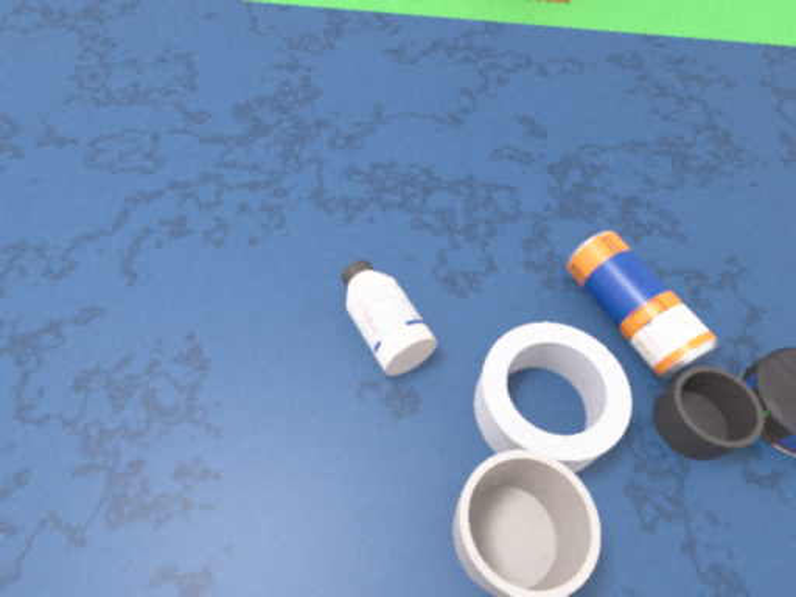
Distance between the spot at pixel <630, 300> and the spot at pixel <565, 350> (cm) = 7.6 centimeters
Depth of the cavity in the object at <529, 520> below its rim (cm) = 6.8 centimeters
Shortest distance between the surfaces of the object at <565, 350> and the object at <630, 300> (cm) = 4.2 centimeters
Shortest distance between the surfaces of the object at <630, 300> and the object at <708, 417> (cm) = 0.5 centimeters
